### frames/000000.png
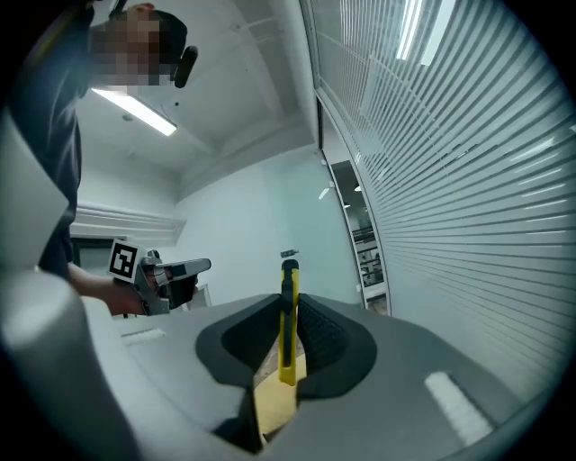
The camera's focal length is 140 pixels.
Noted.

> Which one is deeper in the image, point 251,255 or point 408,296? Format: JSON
{"value": "point 251,255"}
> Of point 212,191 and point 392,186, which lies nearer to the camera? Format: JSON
{"value": "point 392,186"}
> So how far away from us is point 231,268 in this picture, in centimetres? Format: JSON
{"value_cm": 194}
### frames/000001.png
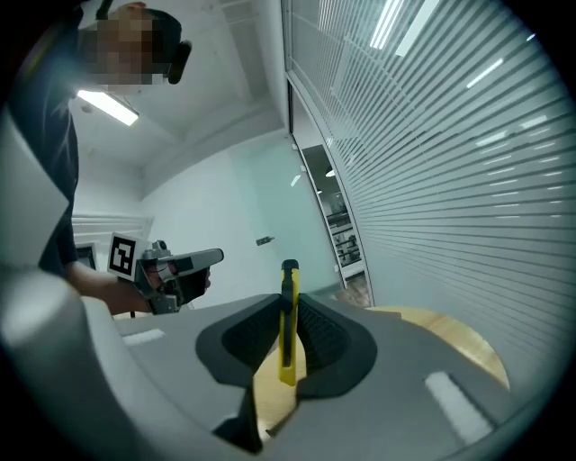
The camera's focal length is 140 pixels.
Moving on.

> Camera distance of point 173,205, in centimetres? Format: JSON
{"value_cm": 178}
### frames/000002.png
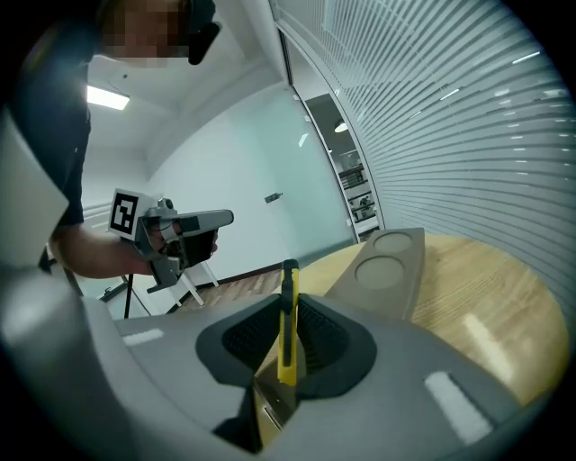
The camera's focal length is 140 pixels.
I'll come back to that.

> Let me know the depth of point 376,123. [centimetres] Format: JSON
{"value_cm": 45}
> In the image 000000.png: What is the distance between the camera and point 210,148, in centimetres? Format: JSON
{"value_cm": 212}
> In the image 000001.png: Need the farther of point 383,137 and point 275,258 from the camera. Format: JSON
{"value": "point 275,258"}
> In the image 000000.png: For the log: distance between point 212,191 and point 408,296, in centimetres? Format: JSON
{"value_cm": 274}
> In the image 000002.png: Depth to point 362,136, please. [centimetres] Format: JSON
{"value_cm": 59}
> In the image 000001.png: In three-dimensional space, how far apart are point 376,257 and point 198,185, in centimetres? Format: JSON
{"value_cm": 228}
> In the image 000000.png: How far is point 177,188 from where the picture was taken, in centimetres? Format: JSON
{"value_cm": 250}
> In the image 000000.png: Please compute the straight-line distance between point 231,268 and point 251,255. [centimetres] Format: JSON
{"value_cm": 42}
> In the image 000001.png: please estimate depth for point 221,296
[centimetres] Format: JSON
{"value_cm": 177}
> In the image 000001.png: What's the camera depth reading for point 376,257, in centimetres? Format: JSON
{"value_cm": 69}
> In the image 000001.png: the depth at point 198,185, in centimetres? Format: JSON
{"value_cm": 175}
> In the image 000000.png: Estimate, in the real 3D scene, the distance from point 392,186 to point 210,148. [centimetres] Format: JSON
{"value_cm": 286}
